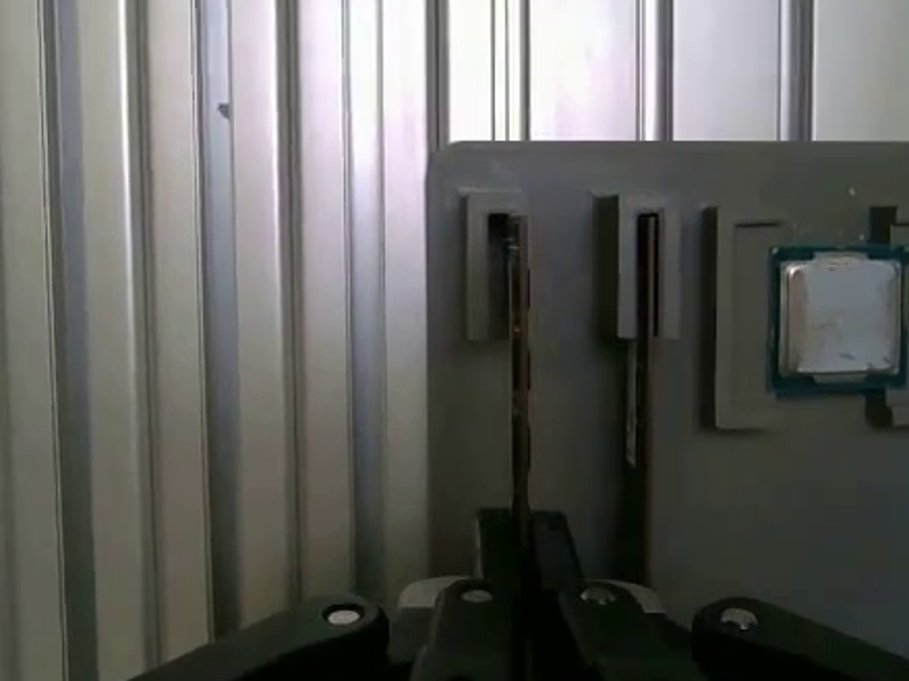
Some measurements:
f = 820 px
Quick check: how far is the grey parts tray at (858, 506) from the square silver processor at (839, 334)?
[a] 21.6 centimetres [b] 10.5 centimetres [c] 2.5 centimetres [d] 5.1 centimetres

[d]

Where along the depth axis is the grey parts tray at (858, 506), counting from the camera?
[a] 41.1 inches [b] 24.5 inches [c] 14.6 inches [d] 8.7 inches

[d]

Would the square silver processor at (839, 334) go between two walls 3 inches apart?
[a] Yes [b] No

[a]

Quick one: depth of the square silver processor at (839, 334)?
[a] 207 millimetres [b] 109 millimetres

[a]

